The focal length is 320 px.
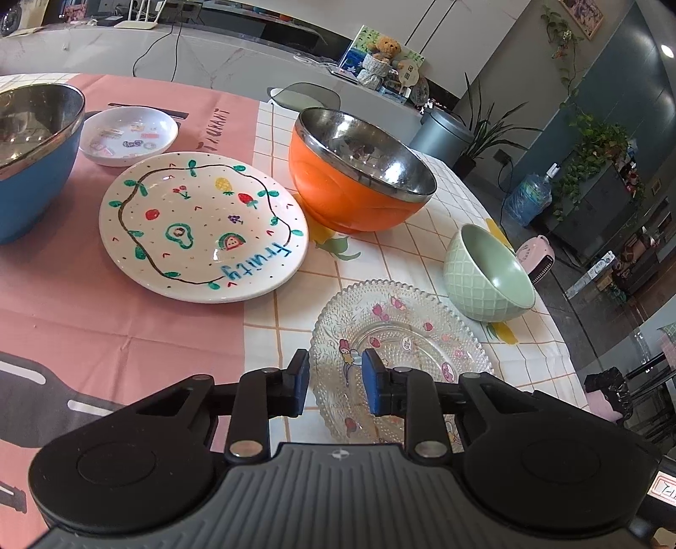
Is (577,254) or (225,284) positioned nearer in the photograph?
(225,284)

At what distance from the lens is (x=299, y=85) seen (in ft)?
2.940

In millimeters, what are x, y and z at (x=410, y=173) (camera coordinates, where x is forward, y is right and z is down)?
(253, 62, -93)

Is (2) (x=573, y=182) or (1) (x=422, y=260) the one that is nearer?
(1) (x=422, y=260)

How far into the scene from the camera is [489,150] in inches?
70.66

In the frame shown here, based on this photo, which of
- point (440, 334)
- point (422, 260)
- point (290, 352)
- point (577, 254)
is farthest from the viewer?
point (577, 254)

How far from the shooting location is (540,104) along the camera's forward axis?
1506 millimetres

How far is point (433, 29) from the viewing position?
114.4 cm

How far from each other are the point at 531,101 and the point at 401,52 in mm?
970

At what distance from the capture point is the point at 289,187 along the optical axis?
0.261m

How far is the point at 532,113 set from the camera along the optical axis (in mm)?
1558

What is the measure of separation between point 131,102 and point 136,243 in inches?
9.04

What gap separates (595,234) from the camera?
2.224m

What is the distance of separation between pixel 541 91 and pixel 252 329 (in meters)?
2.239

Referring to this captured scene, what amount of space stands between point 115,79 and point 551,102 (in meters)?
2.308

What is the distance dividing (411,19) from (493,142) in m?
0.804

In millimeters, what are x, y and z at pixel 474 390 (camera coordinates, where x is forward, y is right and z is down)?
(84, 41, 32)

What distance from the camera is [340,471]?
0.053 metres

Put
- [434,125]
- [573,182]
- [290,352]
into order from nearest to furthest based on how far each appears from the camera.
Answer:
[290,352] < [434,125] < [573,182]

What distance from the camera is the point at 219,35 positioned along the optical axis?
1004mm

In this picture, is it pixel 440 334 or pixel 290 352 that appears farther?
pixel 440 334

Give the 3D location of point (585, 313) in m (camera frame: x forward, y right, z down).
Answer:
(1.684, 1.728, 0.217)

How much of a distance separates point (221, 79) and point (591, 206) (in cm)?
269.9
